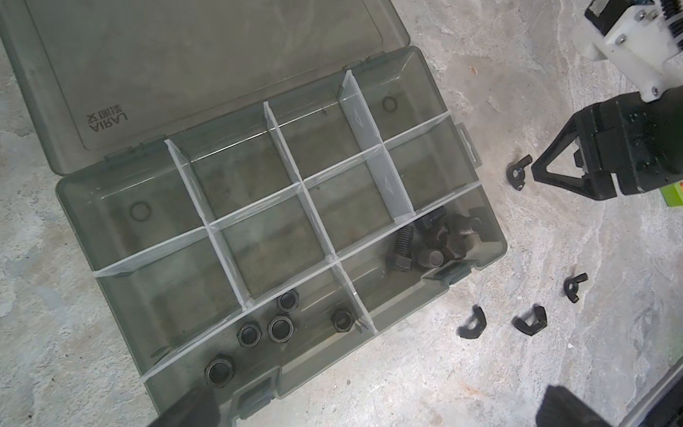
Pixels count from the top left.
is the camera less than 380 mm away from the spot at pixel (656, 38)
Yep.
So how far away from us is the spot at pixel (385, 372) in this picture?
32.2 cm.
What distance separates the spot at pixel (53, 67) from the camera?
29.7 cm.
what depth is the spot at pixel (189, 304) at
29.9 cm.
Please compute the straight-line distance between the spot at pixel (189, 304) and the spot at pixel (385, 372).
17.8 cm.
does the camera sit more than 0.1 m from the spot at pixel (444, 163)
Yep.
